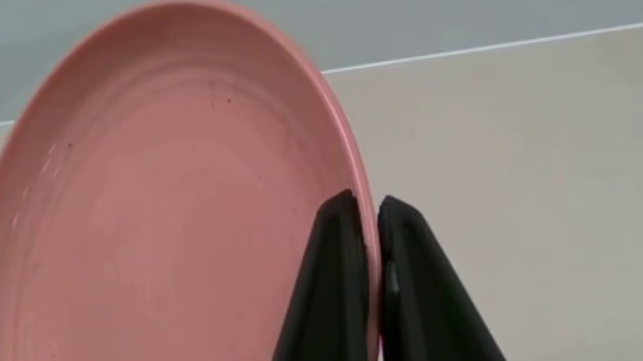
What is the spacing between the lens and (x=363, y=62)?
79.2cm

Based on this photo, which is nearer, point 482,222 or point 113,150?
point 113,150

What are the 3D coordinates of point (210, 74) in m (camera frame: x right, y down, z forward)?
(-0.033, -0.030, 0.165)

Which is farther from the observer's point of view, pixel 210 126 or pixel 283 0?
pixel 283 0

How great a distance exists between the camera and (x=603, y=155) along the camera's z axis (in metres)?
0.490

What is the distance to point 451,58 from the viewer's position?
73.0cm

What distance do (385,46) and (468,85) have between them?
0.507 ft

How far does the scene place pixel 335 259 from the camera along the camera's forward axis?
0.333 ft

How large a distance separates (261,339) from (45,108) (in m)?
0.106

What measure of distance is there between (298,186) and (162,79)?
61 mm

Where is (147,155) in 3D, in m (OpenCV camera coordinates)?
(-0.055, -0.007, 0.177)

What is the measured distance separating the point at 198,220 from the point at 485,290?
301 millimetres

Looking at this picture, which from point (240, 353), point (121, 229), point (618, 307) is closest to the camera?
point (240, 353)

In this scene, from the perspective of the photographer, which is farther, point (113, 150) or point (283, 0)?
point (283, 0)

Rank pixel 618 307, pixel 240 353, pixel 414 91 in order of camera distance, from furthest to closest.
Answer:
1. pixel 414 91
2. pixel 618 307
3. pixel 240 353

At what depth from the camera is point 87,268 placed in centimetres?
18.1

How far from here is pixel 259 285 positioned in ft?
0.482

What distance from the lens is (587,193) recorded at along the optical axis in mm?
459

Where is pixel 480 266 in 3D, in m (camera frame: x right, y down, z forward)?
(0.124, 0.068, 0.429)

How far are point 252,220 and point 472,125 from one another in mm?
480

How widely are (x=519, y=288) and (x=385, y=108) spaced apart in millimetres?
330

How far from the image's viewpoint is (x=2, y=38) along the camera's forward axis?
97.9 cm

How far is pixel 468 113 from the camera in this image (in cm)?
61.3
